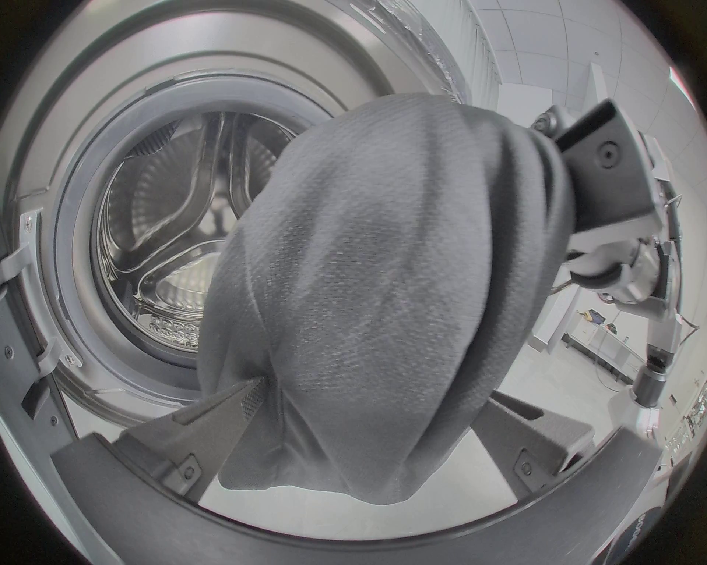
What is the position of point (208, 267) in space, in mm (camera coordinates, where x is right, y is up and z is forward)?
(-324, 32, 365)

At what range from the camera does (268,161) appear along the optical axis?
35.1cm

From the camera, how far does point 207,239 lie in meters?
0.334

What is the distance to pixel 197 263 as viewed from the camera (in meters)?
0.346

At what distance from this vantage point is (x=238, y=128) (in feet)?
0.925

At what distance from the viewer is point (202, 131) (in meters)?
0.238

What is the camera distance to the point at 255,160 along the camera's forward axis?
13.08 inches

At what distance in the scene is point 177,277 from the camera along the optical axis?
0.323m

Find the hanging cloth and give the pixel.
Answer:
(383,295)

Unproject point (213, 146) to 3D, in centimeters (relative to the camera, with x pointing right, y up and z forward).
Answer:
(-26.6, 25.7, 26.4)

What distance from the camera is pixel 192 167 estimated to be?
0.833 ft
